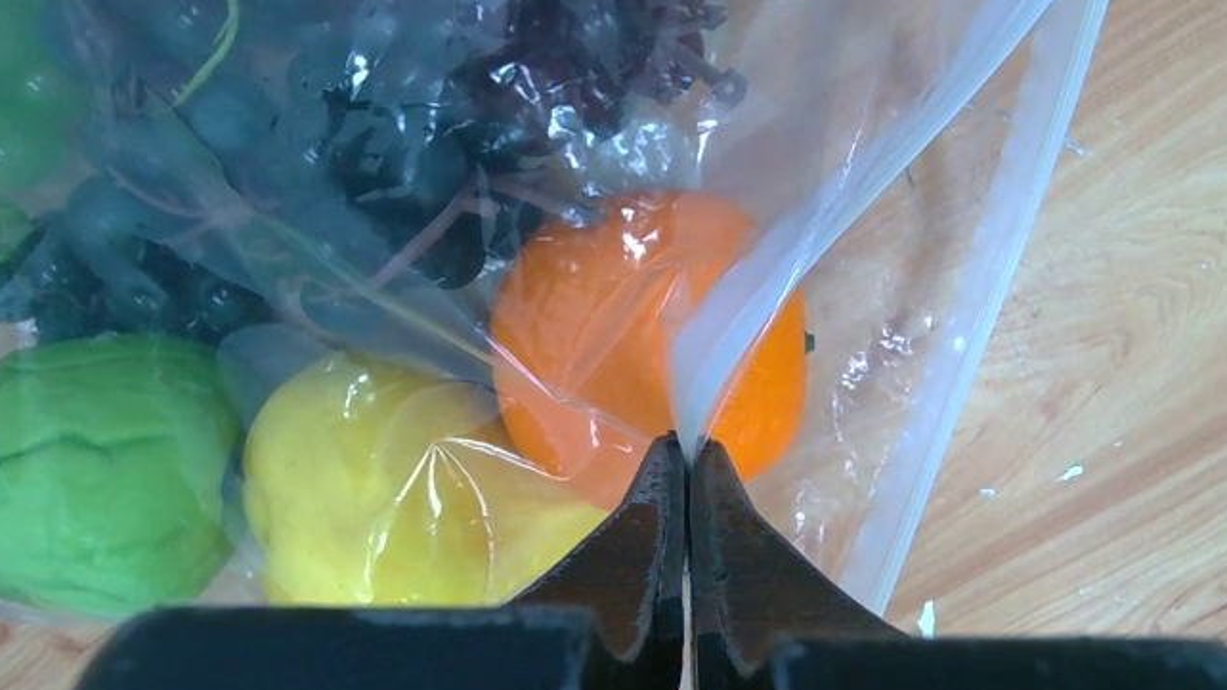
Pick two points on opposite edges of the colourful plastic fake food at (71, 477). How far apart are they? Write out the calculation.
Actual size ≈ 5.7 cm
Edges: (63, 609), (80, 342)
Apparent size = √((80 - 63)² + (609 - 342)²) = 268 px
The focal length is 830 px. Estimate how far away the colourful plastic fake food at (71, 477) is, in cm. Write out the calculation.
Distance from the camera = focal length · actual size / apparent size = 830 · 5.7 / 268 = 17.7 cm
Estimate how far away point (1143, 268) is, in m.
0.234
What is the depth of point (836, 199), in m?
0.212
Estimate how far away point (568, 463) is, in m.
0.167
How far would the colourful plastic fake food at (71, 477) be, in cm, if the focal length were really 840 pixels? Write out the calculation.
Distance from the camera = focal length · actual size / apparent size = 840 · 5.7 / 268 = 17.9 cm
